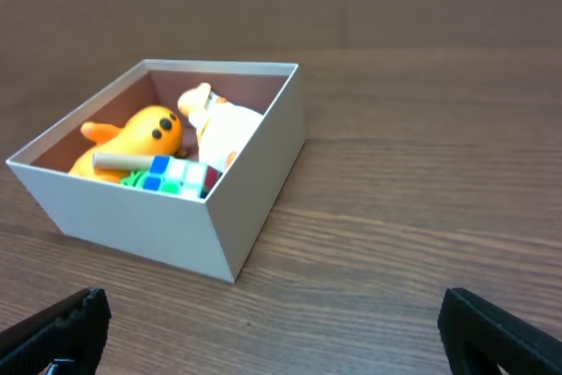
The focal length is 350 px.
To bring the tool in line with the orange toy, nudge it left.
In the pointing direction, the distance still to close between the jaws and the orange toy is 10.4 inches.
